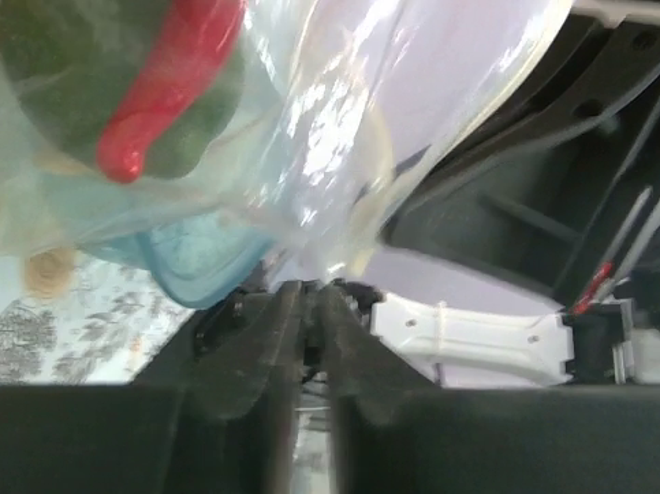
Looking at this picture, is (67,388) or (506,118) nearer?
(67,388)

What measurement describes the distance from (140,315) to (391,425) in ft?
1.227

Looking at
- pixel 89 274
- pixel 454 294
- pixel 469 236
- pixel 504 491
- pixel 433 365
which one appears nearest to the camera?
pixel 504 491

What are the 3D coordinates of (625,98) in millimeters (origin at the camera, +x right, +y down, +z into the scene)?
(94, -47, 170)

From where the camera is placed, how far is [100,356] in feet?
1.089

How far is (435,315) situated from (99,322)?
31.4 cm

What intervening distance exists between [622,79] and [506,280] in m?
0.075

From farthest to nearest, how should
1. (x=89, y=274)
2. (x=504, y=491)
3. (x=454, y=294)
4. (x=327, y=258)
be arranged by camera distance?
(x=454, y=294) → (x=89, y=274) → (x=327, y=258) → (x=504, y=491)

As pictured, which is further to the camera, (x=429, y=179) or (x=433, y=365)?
(x=433, y=365)

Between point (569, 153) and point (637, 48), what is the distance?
40 millimetres

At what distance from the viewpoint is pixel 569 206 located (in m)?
0.189

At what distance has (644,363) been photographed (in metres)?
0.474

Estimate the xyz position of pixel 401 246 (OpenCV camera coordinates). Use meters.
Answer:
(0.020, 0.000, 0.156)

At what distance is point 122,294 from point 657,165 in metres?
0.307

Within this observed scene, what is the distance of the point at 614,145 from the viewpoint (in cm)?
18.3

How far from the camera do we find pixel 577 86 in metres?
0.180

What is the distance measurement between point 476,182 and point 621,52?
7.2cm

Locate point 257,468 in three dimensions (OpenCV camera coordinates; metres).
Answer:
(-0.007, 0.021, 0.052)

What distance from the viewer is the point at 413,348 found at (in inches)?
20.07

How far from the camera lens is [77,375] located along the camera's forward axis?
309 millimetres

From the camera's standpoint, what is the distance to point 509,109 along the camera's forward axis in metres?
0.183

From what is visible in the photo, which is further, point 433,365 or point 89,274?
point 433,365

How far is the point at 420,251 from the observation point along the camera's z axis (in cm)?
16.1
